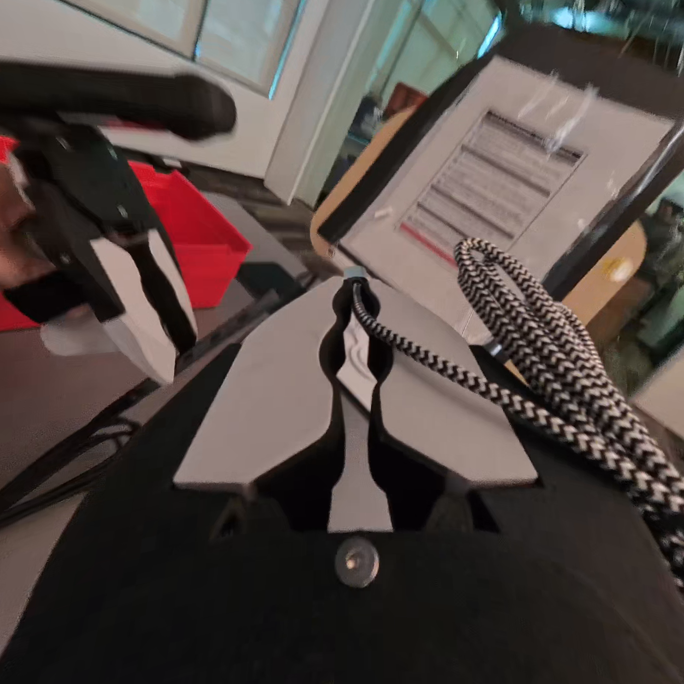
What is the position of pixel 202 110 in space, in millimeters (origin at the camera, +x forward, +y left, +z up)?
(175, 68, 115)

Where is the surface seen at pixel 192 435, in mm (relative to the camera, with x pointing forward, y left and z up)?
(76, 29, -17)

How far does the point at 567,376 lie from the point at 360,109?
12.989ft

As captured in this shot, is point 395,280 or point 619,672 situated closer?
point 619,672

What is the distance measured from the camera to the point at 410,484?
2.87 inches

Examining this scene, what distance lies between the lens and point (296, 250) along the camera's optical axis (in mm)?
2660

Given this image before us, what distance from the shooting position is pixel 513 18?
423.3cm

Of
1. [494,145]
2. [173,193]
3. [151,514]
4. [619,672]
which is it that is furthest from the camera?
[173,193]

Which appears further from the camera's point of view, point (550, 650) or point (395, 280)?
point (395, 280)

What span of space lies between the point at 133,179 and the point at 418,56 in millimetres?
4958

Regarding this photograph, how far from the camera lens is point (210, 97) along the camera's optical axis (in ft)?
0.58

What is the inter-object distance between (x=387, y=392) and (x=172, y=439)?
0.04 m

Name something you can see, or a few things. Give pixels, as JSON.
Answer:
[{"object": "black-and-white braided USB-C cable", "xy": [551, 359]}]

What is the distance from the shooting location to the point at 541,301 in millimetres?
92

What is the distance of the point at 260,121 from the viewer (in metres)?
3.12

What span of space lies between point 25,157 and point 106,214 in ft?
0.13

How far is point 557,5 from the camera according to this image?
3134mm

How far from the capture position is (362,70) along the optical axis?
10.036 feet
